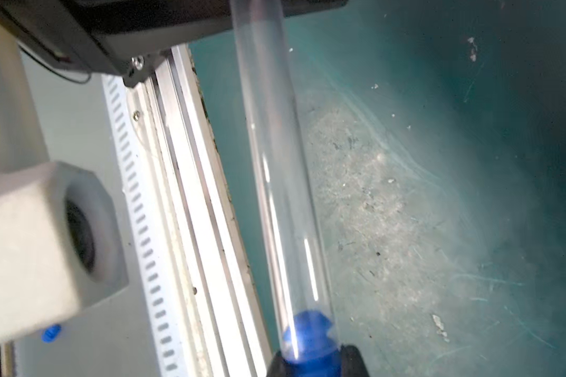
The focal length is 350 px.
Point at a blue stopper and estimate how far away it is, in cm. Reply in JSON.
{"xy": [315, 366], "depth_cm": 8.4}
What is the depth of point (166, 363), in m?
0.329
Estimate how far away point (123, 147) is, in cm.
38.6
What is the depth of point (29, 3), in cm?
7.9
